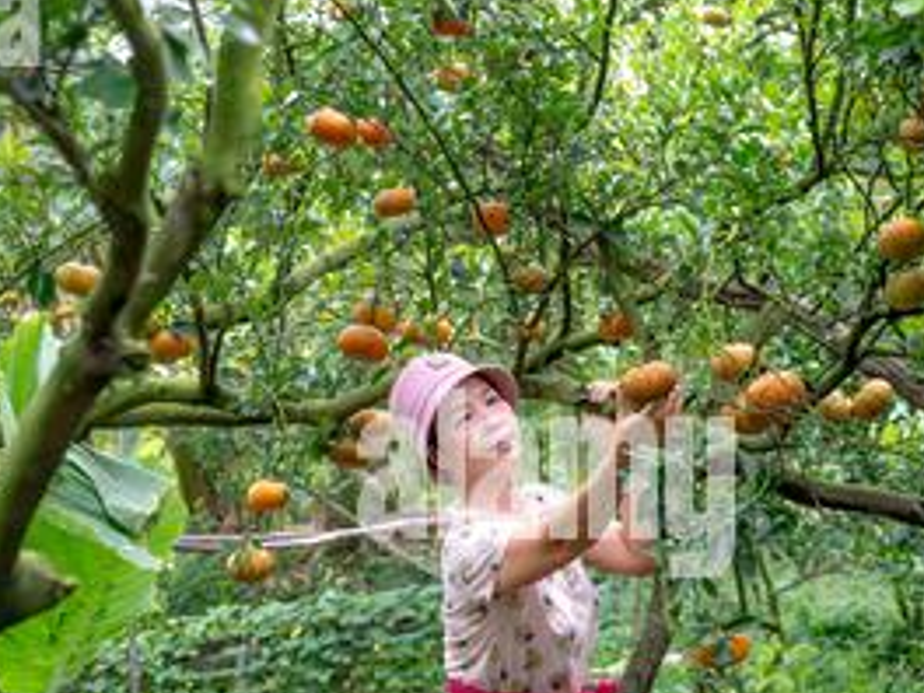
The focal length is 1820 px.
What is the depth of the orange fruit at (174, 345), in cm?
272.5
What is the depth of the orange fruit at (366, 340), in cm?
268.9
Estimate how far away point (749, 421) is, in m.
2.172
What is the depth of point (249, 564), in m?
2.652
